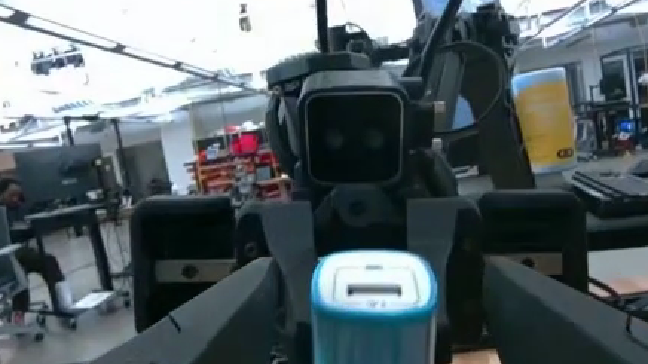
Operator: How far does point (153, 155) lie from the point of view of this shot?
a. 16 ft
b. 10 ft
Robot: a. 16 ft
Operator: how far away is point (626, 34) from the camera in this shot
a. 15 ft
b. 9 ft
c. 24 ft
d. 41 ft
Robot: a. 15 ft
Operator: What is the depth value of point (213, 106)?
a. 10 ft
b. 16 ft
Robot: b. 16 ft
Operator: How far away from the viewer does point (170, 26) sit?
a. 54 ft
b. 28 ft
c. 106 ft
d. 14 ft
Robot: d. 14 ft
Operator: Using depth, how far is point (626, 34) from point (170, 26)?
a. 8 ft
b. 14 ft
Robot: b. 14 ft
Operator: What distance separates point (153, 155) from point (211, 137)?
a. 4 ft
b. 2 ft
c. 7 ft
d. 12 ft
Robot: b. 2 ft
